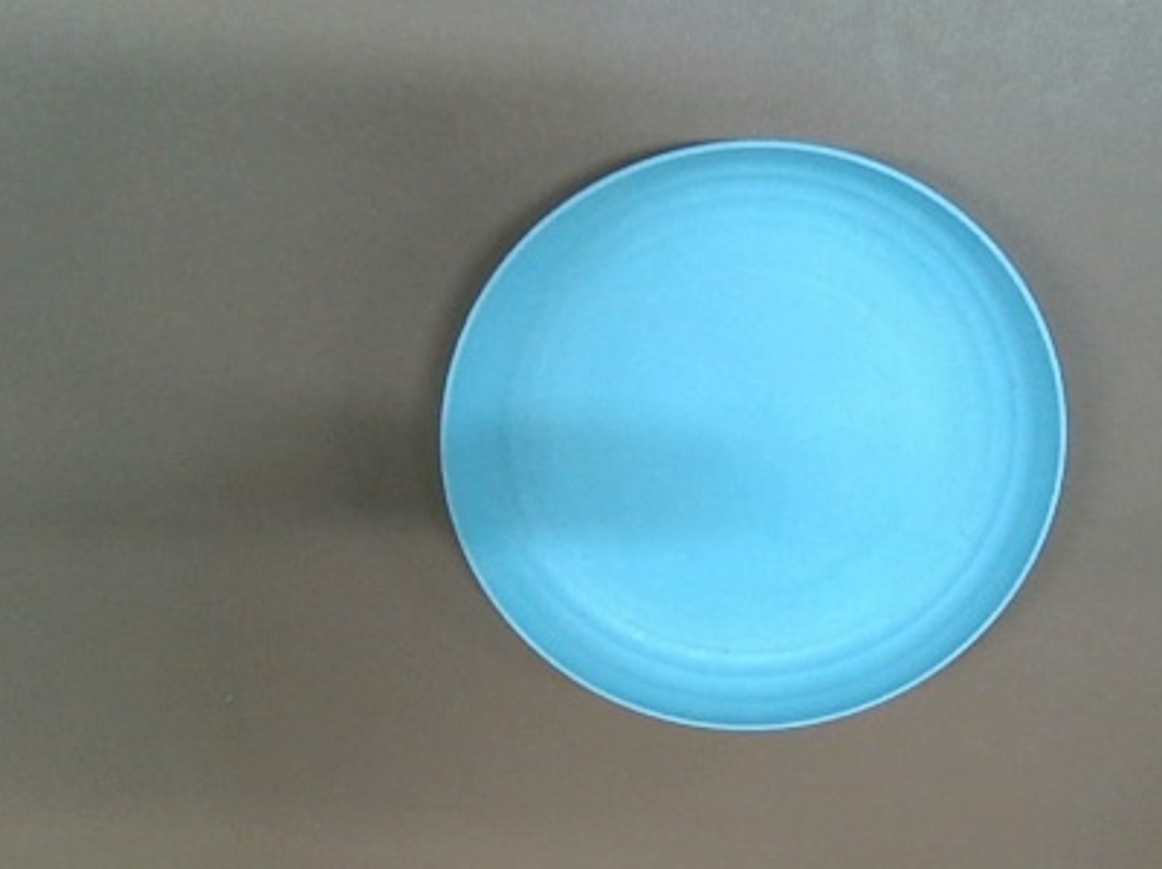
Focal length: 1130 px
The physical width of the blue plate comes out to 20.1 cm.
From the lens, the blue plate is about 37.1 cm away.
